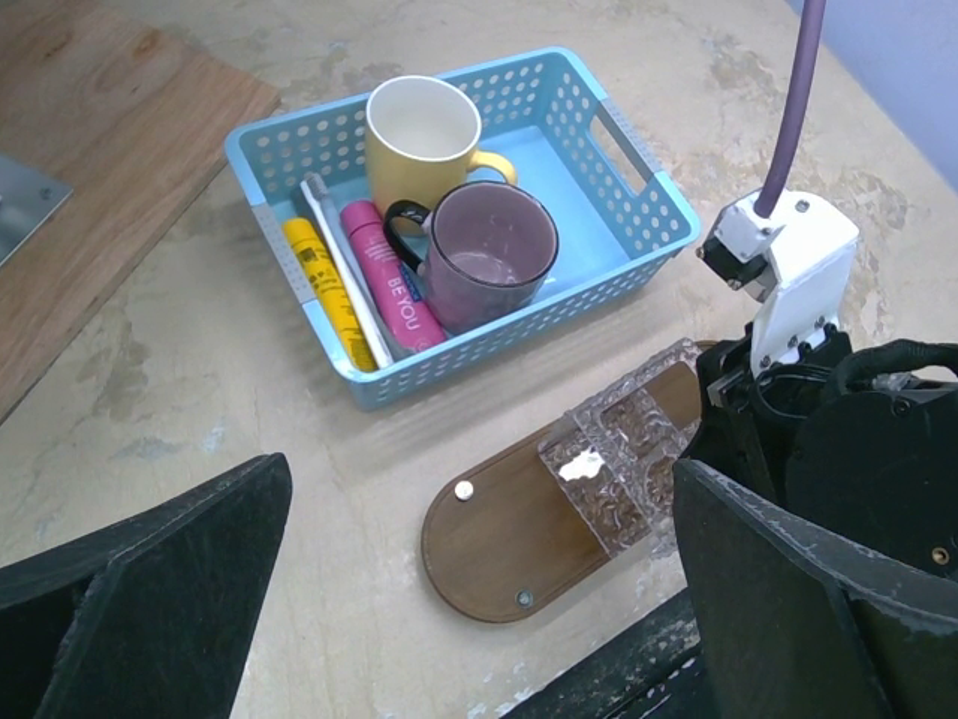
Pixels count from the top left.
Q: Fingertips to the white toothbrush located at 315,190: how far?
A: It's 404 mm.
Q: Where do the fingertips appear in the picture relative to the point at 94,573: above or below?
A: In the picture, the fingertips are above the point at 94,573.
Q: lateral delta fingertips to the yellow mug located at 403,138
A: Roughly 72 mm to the left.
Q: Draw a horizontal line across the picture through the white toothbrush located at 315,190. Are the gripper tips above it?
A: No.
